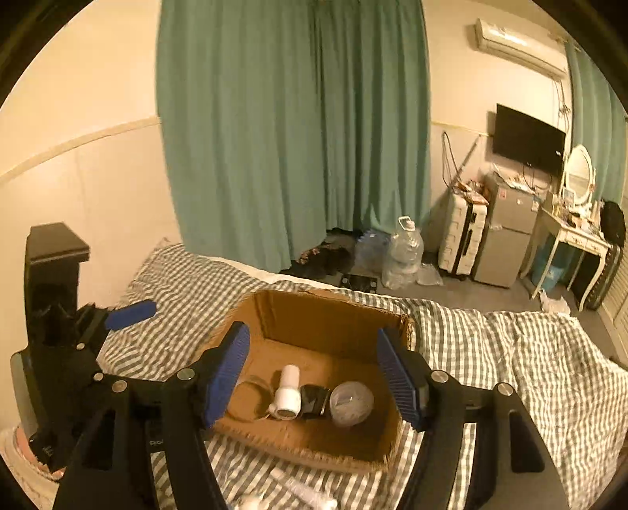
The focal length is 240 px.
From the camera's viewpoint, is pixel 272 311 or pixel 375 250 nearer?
pixel 272 311

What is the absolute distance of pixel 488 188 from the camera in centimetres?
142.1

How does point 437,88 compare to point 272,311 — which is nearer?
point 272,311

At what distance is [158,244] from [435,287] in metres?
1.746

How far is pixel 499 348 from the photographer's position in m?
0.384

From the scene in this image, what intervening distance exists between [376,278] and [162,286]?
1528mm

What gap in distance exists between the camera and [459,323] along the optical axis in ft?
1.484

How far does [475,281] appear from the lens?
1.651 metres

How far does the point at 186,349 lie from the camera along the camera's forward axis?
0.449m

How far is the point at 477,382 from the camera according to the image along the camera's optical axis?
1.093 ft

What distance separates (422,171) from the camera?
1627 mm

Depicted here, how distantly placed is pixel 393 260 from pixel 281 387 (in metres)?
1.419

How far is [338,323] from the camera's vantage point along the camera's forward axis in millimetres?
379

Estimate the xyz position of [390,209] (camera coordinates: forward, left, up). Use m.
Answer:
(1.858, -0.612, 0.369)

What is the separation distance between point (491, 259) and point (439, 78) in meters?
1.457

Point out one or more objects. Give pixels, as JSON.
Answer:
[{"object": "clear round container", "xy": [351, 402]}]

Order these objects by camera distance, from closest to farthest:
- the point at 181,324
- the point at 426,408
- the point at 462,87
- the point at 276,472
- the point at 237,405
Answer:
the point at 426,408, the point at 276,472, the point at 237,405, the point at 181,324, the point at 462,87

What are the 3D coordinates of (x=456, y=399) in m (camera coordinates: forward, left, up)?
(0.063, -0.051, -0.050)
